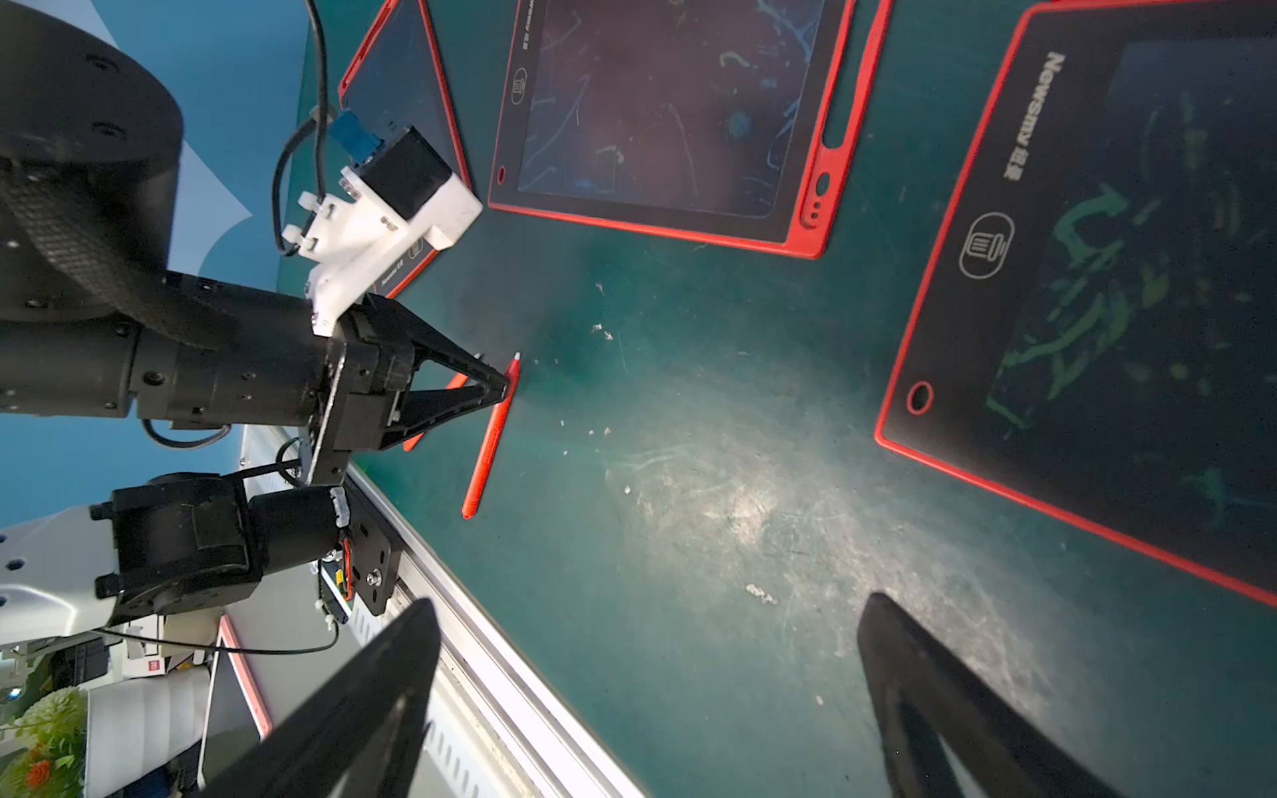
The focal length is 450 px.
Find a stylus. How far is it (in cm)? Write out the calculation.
Position in the image: (487, 450)
Endpoints: (466, 519), (518, 355)
Apparent size = sqrt((518 - 466)**2 + (519 - 355)**2) = 172 px
Real size ~ 11.8 cm
Distance = focal length * real size / apparent size = 450 * 11.8 / 172 = 30.9 cm
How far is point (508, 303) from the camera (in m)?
0.297
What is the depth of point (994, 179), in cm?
15.3
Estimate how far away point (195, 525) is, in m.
0.326
